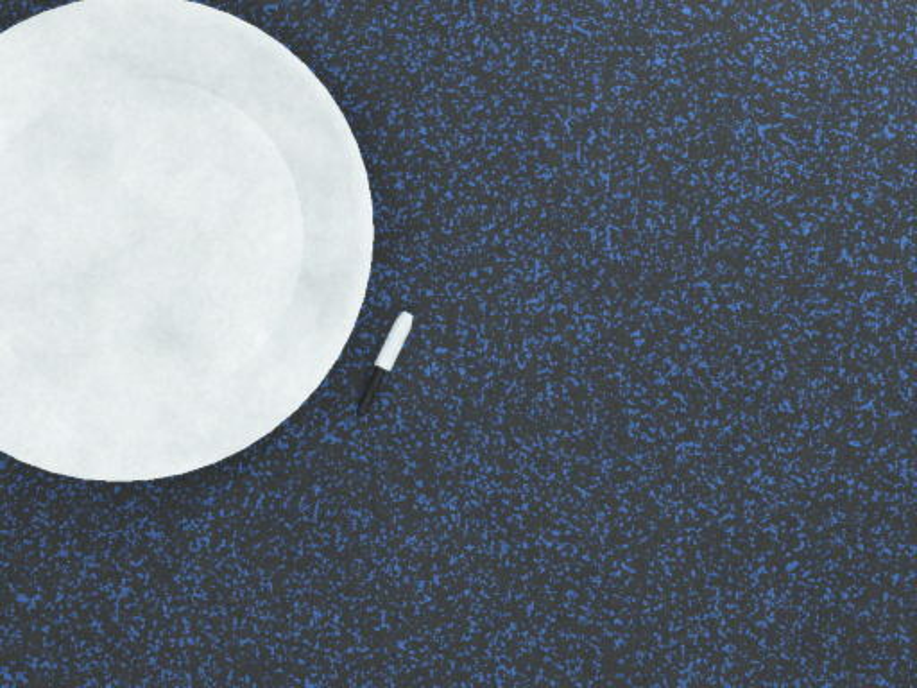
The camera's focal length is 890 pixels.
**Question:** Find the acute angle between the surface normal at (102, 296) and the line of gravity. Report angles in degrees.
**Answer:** 0

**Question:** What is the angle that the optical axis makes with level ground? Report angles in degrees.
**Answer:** 85

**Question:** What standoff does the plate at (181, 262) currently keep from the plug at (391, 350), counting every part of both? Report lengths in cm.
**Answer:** 2.4

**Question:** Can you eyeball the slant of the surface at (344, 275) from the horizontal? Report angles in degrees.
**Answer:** 26

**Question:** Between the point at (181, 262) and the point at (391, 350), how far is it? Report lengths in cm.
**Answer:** 13.3

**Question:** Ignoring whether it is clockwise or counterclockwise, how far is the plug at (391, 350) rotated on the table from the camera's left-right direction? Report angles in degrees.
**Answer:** 65

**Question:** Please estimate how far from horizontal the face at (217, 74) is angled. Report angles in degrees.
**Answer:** 24

